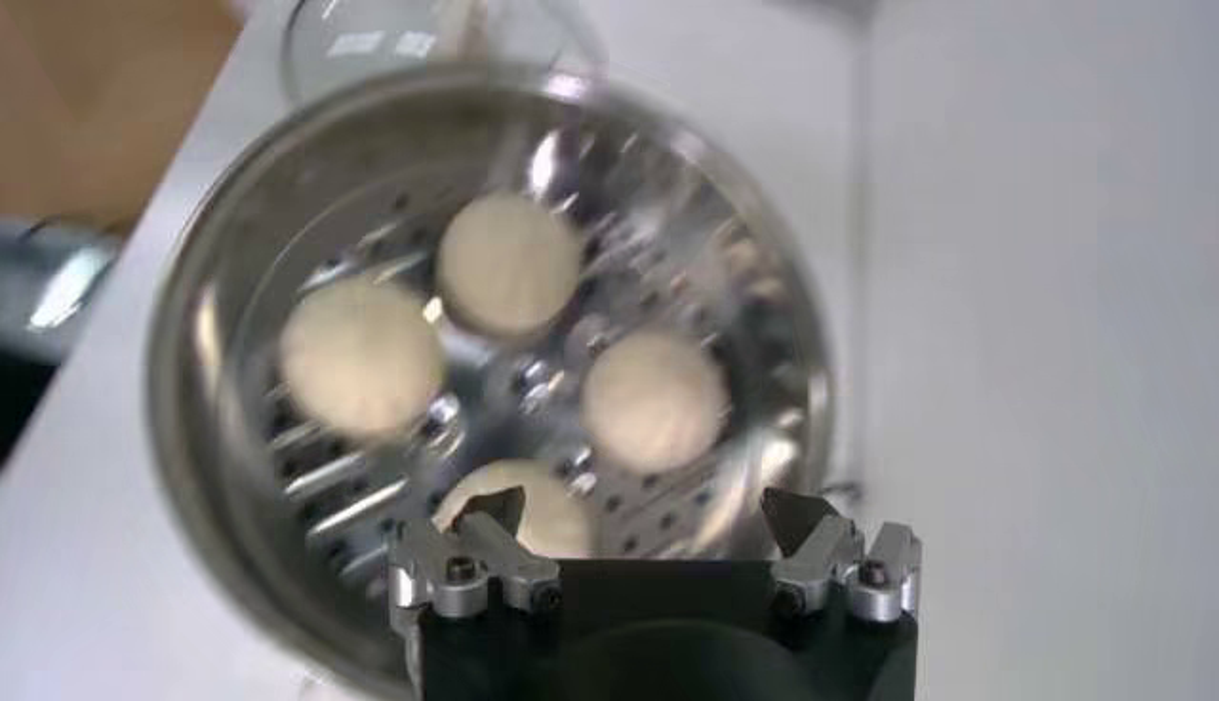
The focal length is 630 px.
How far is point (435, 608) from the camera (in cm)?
14.3
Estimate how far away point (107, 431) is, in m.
0.41
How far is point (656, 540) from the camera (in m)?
0.33
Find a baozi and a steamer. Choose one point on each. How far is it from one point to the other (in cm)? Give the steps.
Baozi: pixel (654, 399), depth ≈ 31.0 cm
Steamer: pixel (225, 286), depth ≈ 28.1 cm
Gap in the image plane ≈ 20.3 cm
Depth gap = 31.0 - 28.1 = 2.9 cm
Straight-line distance = sqrt(gap in the image plane^2 + depth gap^2) = sqrt(20.3^2 + 2.9^2) = 20.5 cm
